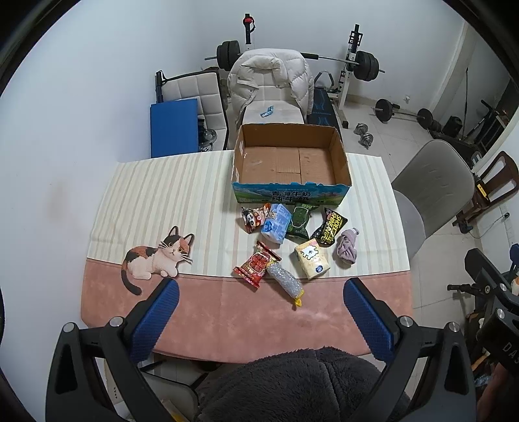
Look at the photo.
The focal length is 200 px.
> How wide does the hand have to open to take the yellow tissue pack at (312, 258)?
0.067 meters
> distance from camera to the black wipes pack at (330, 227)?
0.543 meters
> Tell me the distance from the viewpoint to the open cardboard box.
0.566 meters
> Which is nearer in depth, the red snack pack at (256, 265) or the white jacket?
The red snack pack
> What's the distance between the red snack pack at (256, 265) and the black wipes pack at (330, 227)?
0.233 meters
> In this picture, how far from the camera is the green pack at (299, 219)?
0.540 meters
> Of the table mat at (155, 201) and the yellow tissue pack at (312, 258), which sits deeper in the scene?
The table mat
